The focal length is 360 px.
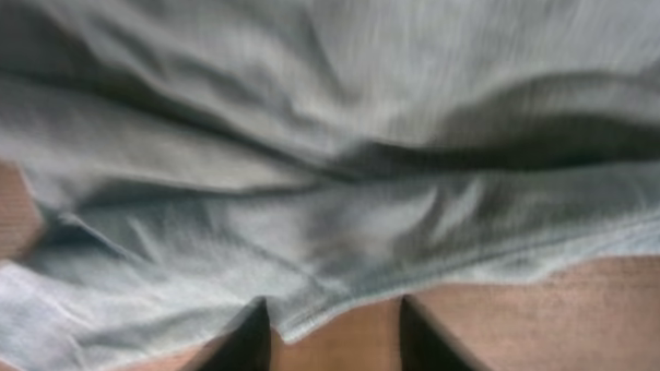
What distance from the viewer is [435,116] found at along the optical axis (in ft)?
0.31

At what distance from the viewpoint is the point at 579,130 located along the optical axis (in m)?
0.10

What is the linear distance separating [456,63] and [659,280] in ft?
0.40

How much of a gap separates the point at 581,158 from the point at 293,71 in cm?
8.5

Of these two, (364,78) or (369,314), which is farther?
(369,314)

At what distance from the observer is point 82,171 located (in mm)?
97

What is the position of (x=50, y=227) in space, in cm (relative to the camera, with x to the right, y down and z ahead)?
(-8.4, 1.3, 10.8)

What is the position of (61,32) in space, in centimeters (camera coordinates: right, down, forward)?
(-6.3, -3.6, 8.4)

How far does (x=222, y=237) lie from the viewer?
3.98 inches

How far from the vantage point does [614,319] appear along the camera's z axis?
0.452ft

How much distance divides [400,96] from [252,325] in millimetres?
64

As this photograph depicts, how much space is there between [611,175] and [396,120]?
65mm

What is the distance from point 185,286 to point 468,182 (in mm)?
89

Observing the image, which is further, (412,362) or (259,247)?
(259,247)

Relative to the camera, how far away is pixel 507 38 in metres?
0.09

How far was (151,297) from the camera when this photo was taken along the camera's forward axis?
0.11 meters

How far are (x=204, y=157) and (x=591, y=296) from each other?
148mm

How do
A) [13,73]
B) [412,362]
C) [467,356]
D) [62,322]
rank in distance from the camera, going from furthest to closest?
[467,356]
[62,322]
[13,73]
[412,362]

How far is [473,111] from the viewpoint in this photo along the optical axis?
3.72 inches

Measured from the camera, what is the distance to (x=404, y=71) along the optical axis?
0.285 ft

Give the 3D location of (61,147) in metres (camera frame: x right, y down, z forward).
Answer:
(-0.068, -0.010, 0.091)

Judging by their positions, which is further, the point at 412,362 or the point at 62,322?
the point at 62,322

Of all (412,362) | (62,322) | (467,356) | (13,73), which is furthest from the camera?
(467,356)
